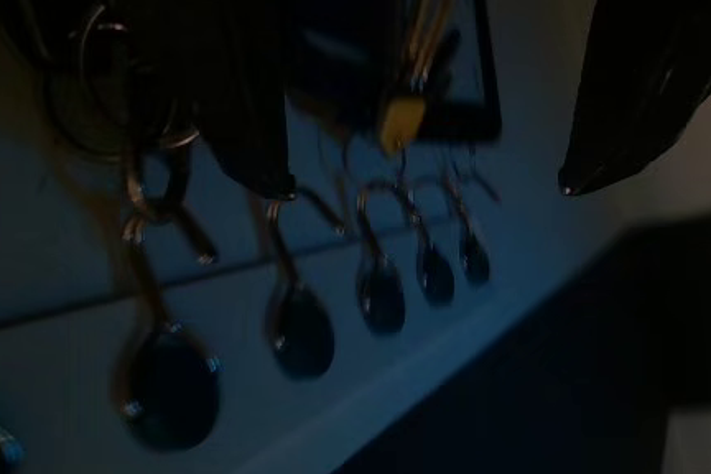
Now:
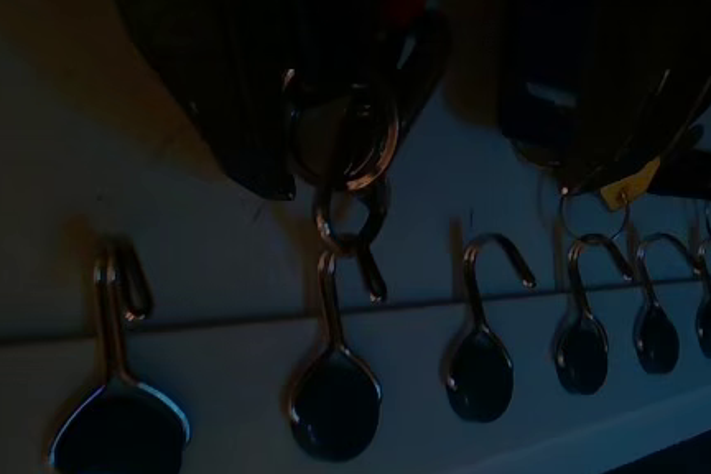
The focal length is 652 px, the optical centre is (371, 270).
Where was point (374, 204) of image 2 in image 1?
[176, 164]
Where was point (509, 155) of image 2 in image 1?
[287, 111]
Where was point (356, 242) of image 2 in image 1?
[167, 206]
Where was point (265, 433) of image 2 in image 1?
[101, 436]
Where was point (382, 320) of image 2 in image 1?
[201, 290]
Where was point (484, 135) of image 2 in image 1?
hidden
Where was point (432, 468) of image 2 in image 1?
[275, 434]
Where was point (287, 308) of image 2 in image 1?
[97, 292]
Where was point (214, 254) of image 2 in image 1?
[0, 239]
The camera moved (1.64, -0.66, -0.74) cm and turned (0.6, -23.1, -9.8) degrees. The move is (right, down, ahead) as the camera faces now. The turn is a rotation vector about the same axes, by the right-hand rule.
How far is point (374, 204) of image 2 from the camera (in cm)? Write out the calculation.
In image 1: (176, 164)
Lens distortion: small
Corrected for the turn = (176, 164) rotated by (-0.6, 23.1, 9.8) degrees = (463, 166)
Shift in x = 463 - 374 = 89 px
Pixels from centre = 463 - 371 = 92 px
Depth = (focal length * move right - pixels from centre * move ahead) / shift = (652 * 1.64 - 92 * (-0.74)) / 89 = (1069.28 - (-68.08)) / 89 = 1137.36 / 89 = 12.8 cm
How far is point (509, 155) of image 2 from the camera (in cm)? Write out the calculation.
In image 1: (287, 111)
Lens distortion: small
Corrected for the turn = (287, 111) rotated by (-0.6, 23.1, 9.8) degrees = (583, 123)
Shift in x = 583 - 509 = 74 px
Pixels from centre = 583 - 371 = 212 px
Depth = (focal length * move right - pixels from centre * move ahead) / shift = (652 * 1.64 - 212 * (-0.74)) / 74 = (1069.28 - (-156.88)) / 74 = 1226.16 / 74 = 16.6 cm
